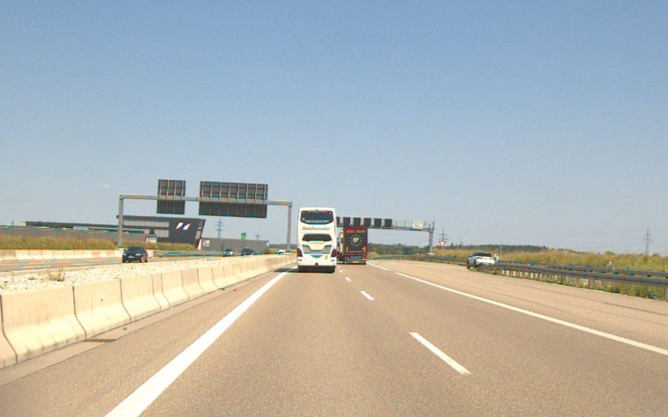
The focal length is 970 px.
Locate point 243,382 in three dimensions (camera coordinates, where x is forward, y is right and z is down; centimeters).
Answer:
(1096, -103, 188)

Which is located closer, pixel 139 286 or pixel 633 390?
pixel 633 390

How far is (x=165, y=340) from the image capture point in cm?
1572

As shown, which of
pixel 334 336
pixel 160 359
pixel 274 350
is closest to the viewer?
pixel 160 359

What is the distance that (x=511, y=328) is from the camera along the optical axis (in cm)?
1912

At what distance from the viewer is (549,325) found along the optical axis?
1993 cm

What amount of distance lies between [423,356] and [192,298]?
15338 mm

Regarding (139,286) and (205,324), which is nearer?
(205,324)

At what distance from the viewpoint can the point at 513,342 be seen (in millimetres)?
16148

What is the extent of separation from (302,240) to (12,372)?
49159 millimetres

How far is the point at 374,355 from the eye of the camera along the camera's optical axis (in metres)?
14.0

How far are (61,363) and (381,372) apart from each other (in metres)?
4.15

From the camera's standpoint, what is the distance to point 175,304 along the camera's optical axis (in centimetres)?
2483

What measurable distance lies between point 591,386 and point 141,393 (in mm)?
5050

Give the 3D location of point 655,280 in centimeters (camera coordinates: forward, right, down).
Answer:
(3475, 1149, 246)

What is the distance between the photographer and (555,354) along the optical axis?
47.3ft

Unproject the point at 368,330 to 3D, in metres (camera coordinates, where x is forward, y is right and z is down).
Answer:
(18.21, 0.65, 2.18)

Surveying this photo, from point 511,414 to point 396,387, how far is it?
72.2 inches

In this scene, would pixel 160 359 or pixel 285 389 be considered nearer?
pixel 285 389

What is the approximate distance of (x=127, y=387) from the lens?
1048 centimetres

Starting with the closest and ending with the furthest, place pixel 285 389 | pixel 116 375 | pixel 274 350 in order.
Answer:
pixel 285 389, pixel 116 375, pixel 274 350

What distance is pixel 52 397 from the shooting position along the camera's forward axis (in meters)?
9.65

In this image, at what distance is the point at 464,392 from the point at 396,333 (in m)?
7.20
